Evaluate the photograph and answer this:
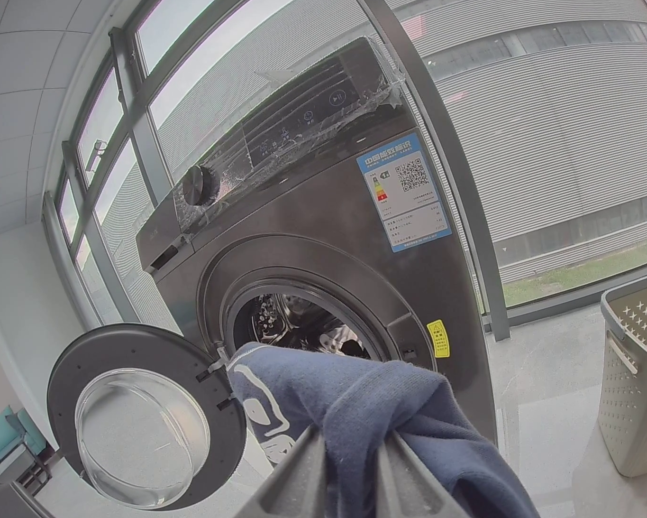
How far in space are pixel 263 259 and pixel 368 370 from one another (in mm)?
298

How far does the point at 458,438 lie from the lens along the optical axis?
6.7 centimetres

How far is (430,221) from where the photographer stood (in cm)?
24.2

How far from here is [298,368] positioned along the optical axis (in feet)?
0.294

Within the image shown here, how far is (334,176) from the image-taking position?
27.0cm

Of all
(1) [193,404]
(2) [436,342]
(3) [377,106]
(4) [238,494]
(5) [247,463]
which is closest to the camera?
(3) [377,106]

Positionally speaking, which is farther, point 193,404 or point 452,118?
point 452,118

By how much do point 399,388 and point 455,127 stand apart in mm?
1045

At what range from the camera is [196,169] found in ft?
1.096

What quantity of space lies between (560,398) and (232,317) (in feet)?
2.890

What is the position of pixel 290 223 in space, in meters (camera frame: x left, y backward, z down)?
(0.041, -0.311, -0.045)

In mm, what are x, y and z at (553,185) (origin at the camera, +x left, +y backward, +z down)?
(-888, -717, -322)

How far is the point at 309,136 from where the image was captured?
25.7cm

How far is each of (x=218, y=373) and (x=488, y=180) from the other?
108.3 centimetres

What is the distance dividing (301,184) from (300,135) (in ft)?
0.183

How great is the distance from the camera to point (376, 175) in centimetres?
25.2

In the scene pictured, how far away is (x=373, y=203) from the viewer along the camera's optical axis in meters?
0.261

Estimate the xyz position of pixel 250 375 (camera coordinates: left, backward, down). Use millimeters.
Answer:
(34, -101, 52)

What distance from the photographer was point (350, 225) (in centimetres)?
27.9

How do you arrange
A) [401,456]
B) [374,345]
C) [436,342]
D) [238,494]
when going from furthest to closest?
[238,494] > [374,345] > [436,342] > [401,456]

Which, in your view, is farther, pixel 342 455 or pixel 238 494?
pixel 238 494

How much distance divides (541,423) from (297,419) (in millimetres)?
763

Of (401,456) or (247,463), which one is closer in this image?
(401,456)
